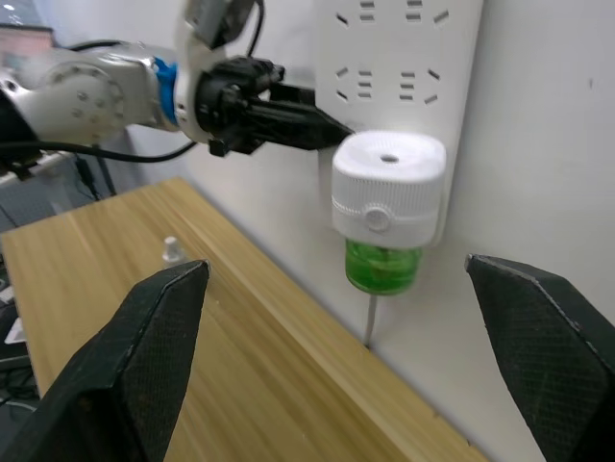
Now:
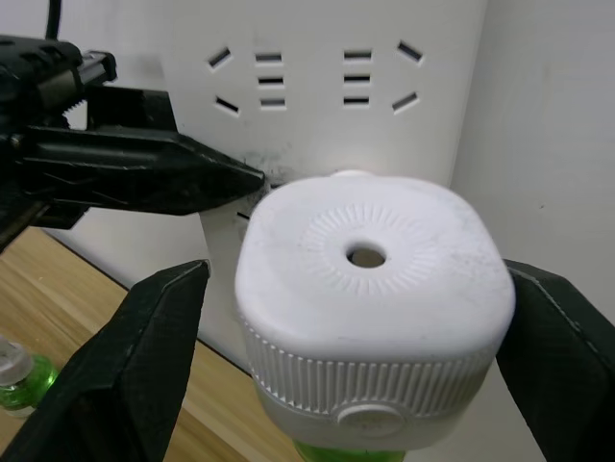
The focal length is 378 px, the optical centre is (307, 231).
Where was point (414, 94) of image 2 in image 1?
[436, 96]
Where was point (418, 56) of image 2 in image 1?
[437, 77]
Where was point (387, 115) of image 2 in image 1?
[421, 106]
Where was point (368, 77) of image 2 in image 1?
[412, 86]
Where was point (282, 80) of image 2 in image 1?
[370, 85]
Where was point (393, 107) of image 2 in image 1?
[425, 102]
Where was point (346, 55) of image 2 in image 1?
[402, 74]
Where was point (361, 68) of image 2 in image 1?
[409, 81]
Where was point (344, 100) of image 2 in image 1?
[400, 97]
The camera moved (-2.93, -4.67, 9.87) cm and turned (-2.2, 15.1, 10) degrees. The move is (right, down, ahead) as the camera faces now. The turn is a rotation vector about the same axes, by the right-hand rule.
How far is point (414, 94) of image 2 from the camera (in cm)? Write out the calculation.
Same point in image 1: (436, 96)
Lens distortion: small
With the camera's turn undone = (436, 96) rotated by (2.2, -15.1, -10) degrees = (308, 74)
Parallax in x = 308 − 414 = -106 px
Pixels from centre = 308 − 307 = 1 px
Depth = (focal length × move right − pixels from centre × move ahead) ÷ parallax = (378 × (-2.93) − 1 × 9.87) ÷ (-106) = (-1107.54 − 9.87) ÷ (-106) = -1117.41 ÷ (-106) = 10.5 cm
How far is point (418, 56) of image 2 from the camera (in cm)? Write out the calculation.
Same point in image 1: (437, 77)
Lens distortion: small
With the camera's turn undone = (437, 77) rotated by (2.2, -15.1, -10) degrees = (306, 56)
Parallax in x = 306 − 418 = -112 px
Pixels from centre = 306 − 307 = -1 px
Depth = (focal length × move right − pixels from centre × move ahead) ÷ parallax = (378 × (-2.93) − (-1) × 9.87) ÷ (-112) = (-1107.54 − (-9.87)) ÷ (-112) = -1097.67 ÷ (-112) = 9.8 cm
